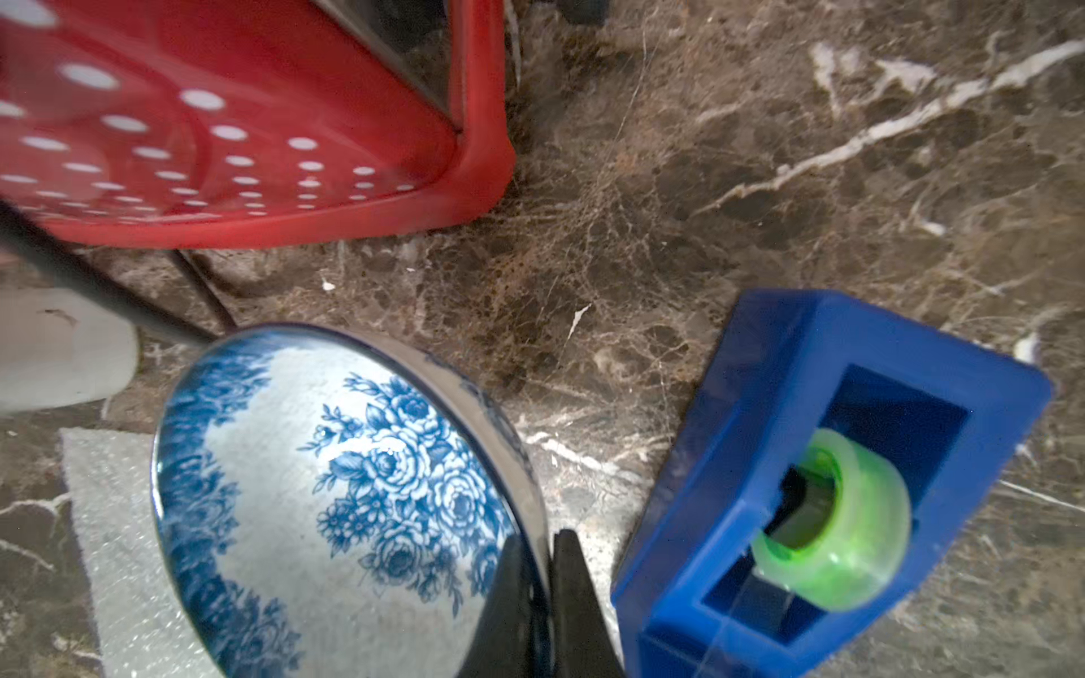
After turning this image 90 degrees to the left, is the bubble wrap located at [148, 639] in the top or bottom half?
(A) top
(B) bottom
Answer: (B) bottom
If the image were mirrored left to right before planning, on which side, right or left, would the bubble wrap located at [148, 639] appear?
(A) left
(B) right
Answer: (B) right
